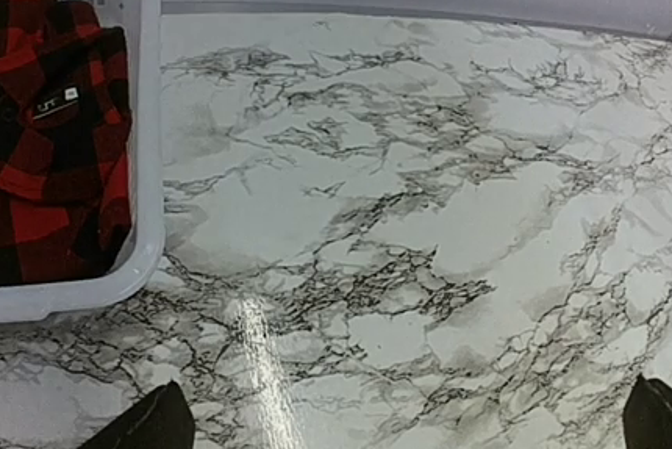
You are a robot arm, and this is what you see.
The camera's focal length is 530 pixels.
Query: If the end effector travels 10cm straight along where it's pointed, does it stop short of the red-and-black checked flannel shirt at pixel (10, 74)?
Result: Yep.
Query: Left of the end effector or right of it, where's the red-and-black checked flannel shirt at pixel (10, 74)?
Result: left
